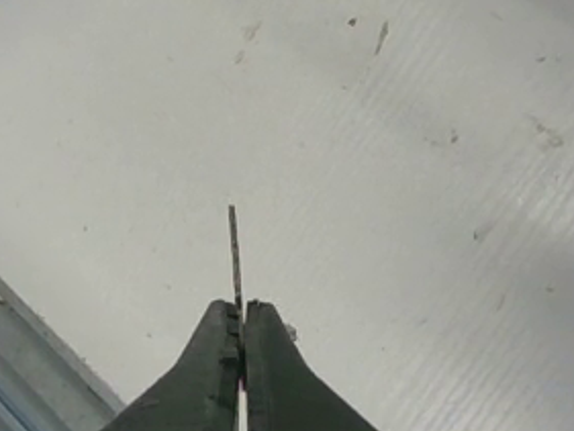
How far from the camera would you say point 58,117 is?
44.6 centimetres

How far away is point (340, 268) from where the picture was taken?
37.3 cm

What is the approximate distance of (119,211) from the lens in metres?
0.428

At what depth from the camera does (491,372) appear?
1.125 feet

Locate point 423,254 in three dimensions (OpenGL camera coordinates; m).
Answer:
(0.060, -0.017, -0.355)

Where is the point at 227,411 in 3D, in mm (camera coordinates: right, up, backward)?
(-7, -23, -92)

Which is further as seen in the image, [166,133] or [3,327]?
[3,327]

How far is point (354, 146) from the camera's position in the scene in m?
0.369

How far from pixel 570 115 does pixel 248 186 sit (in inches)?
5.99

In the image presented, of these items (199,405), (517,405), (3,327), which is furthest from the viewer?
(3,327)

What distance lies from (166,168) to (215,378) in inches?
12.66

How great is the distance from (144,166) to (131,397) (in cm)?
12.5

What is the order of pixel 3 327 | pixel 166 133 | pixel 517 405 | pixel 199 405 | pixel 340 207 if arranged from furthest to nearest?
pixel 3 327, pixel 166 133, pixel 340 207, pixel 517 405, pixel 199 405

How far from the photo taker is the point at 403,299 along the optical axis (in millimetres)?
360

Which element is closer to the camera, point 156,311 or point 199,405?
point 199,405

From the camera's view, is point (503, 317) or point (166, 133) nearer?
point (503, 317)

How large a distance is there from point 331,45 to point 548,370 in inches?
6.80

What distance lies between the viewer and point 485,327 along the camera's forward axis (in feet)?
1.128

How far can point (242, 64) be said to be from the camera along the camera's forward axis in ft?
1.294

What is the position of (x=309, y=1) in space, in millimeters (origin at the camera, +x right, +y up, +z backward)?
(10, 101, -378)

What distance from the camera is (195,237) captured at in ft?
1.338

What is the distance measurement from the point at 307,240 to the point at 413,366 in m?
0.076

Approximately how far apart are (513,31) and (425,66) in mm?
39
